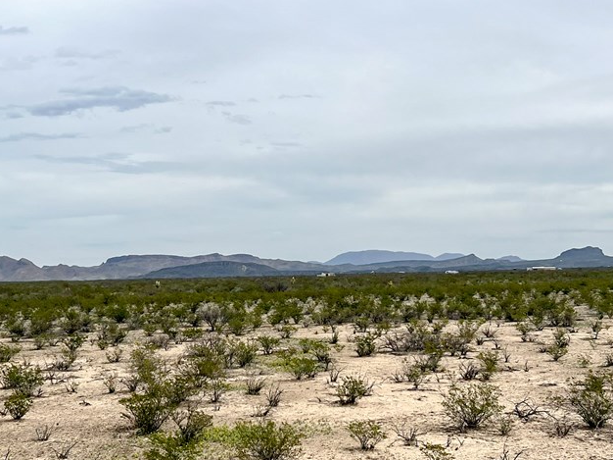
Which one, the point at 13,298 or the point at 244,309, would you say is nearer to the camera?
the point at 244,309

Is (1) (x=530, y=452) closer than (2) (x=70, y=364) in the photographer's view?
Yes

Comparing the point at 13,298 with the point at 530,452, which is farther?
the point at 13,298

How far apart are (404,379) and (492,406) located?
406cm

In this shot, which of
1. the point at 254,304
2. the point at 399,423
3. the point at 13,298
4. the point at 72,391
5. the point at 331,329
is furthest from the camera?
the point at 13,298

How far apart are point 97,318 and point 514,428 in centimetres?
2119

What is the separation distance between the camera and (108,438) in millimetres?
10384

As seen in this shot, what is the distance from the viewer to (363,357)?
18135 millimetres

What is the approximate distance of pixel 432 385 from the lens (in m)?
14.2

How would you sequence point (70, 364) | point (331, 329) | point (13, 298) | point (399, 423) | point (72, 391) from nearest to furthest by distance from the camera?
point (399, 423) → point (72, 391) → point (70, 364) → point (331, 329) → point (13, 298)

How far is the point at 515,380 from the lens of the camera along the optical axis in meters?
14.6

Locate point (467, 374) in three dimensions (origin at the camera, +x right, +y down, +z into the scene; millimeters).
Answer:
(3736, 3364, 14888)

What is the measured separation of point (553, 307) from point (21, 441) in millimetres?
21768

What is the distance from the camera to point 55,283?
7015 cm

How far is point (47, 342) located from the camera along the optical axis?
21.8 metres

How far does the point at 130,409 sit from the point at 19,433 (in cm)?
198

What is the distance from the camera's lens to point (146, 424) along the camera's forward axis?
423 inches

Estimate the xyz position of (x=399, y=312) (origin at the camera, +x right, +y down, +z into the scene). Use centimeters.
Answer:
(399, 360, 2782)

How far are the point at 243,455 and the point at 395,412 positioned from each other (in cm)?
393

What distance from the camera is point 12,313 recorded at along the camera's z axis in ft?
93.6

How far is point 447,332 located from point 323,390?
8773 millimetres

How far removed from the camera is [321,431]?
35.1 feet

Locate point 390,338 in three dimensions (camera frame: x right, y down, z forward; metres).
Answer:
(2.74, 3.60, 21.04)
